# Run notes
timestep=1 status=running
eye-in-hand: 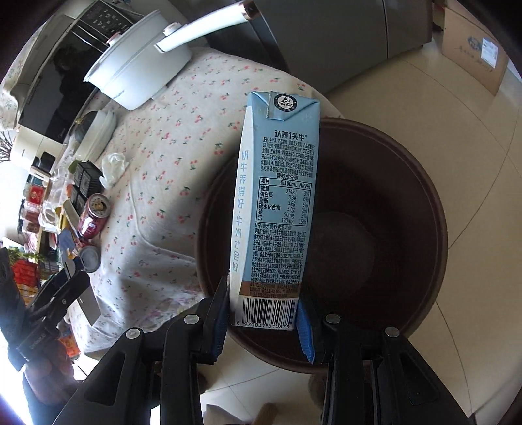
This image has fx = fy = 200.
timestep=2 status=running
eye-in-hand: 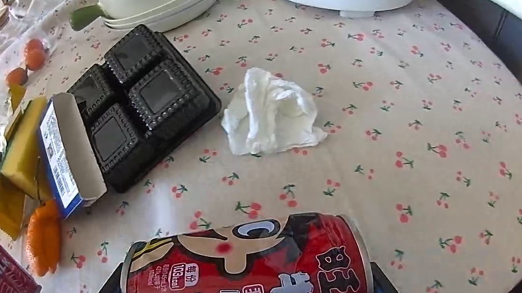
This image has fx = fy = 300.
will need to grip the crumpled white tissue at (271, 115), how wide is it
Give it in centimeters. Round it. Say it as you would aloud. seven centimetres
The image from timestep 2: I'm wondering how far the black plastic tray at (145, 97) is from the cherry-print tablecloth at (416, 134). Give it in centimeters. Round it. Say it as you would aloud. twenty-one centimetres
